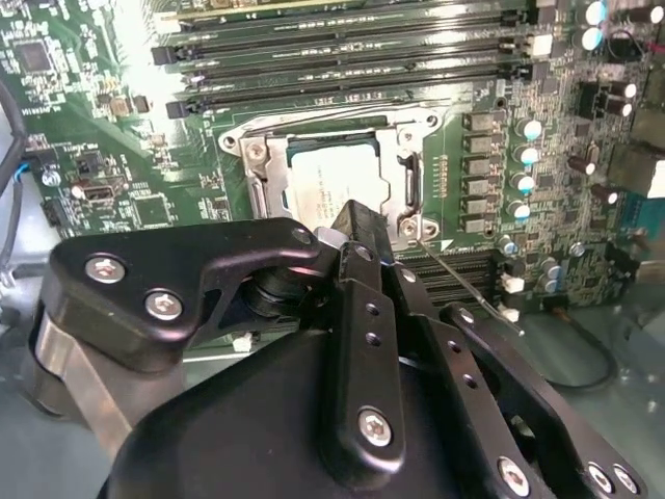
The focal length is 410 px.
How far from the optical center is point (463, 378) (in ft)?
0.275

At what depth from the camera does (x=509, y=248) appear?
0.217 meters

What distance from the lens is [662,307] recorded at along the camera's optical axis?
194 millimetres

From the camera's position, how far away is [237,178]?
0.201 metres

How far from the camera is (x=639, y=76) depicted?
18.4cm

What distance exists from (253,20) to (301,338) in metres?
0.142

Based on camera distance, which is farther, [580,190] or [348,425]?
[580,190]

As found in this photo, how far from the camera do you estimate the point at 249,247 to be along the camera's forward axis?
0.096 metres

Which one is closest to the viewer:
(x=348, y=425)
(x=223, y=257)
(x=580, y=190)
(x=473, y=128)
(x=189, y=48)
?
(x=348, y=425)

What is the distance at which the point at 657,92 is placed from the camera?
0.599 feet

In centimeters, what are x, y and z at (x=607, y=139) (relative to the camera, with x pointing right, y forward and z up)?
(13.6, 20.0, 5.3)

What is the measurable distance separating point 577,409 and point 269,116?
0.645ft

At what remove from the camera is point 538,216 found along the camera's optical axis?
21.8 cm

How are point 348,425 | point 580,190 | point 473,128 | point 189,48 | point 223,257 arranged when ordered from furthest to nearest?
point 580,190, point 473,128, point 189,48, point 223,257, point 348,425

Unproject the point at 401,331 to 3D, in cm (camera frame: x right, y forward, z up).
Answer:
(1.8, 10.7, -2.2)

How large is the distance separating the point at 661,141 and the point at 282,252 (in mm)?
183

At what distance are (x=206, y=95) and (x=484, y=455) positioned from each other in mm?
171

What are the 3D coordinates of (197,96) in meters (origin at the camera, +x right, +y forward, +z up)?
(-0.058, 0.179, 0.066)

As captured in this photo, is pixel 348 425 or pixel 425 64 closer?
pixel 348 425

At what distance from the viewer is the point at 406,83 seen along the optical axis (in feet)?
0.601

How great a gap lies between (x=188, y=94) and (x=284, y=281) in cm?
11.4

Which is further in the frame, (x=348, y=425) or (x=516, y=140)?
(x=516, y=140)

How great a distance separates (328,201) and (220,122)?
2.44 inches
